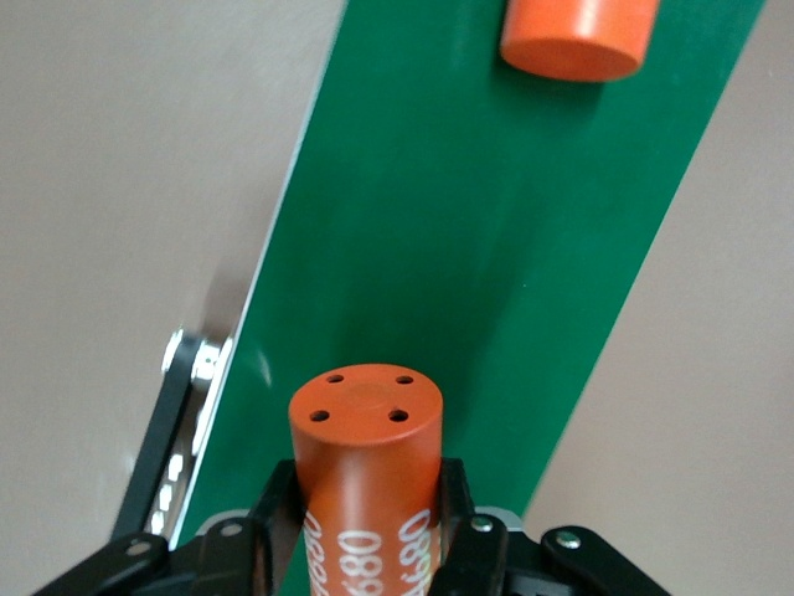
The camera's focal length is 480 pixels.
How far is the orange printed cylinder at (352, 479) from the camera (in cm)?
14.0
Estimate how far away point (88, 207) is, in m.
0.225
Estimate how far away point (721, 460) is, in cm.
33.3
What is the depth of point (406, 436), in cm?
12.8
